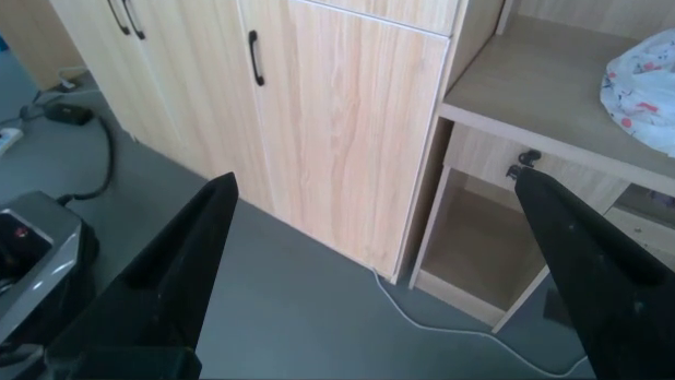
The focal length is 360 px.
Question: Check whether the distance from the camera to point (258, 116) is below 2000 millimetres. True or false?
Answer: True.

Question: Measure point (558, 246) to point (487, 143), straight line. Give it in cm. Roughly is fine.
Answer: A straight line from point (558, 246) to point (487, 143) would be 56 centimetres long.

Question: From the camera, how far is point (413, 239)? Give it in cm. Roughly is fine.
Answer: In this image, the depth of point (413, 239) is roughly 95 centimetres.

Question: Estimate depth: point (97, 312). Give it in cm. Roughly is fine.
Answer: From the lens, point (97, 312) is about 7 centimetres away.

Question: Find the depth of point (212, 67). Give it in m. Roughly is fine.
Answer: The range from the camera to point (212, 67) is 0.87 metres.

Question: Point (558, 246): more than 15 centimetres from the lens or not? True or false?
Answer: False.

